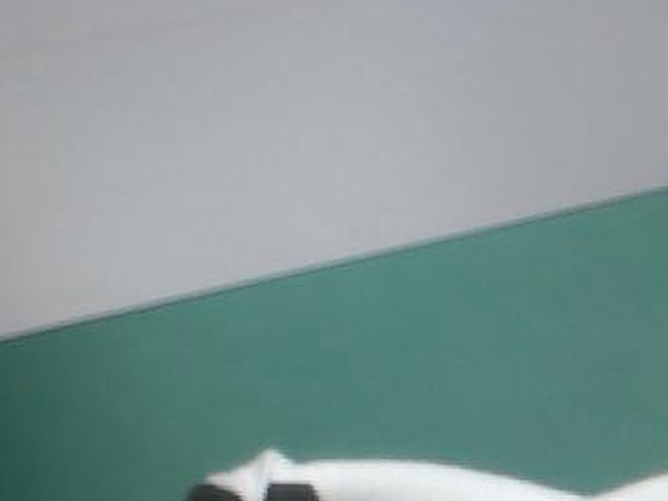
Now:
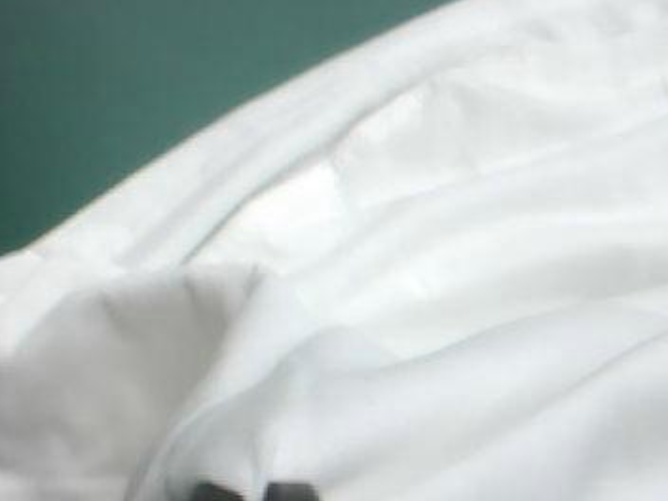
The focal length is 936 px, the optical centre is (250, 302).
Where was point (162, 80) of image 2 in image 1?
[177, 445]
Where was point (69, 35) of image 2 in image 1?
[119, 415]
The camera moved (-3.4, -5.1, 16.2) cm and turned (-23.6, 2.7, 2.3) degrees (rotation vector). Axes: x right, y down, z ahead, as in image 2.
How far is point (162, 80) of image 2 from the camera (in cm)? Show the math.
Match in image 1: (177, 445)
Lens distortion: small
Corrected for the turn = (177, 445) rotated by (23.6, -2.7, -2.3) degrees = (128, 56)
Shift in x = 128 - 162 = -34 px
Pixels from centre = 128 - 250 = -122 px
Depth = (focal length * move right - pixels from centre * move ahead) / shift = (936 * (-3.4) - (-122) * 16.2) / (-34) = (-3182.4 - (-1976.4)) / (-34) = -1206 / (-34) = 35.5 cm
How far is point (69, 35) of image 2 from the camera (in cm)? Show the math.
Match in image 1: (119, 415)
Lens distortion: small
Corrected for the turn = (119, 415) rotated by (23.6, -2.7, -2.3) degrees = (64, 27)
Shift in y = 27 - 35 = -8 px, too small to triangulate
Depth ≈ 36.0 cm
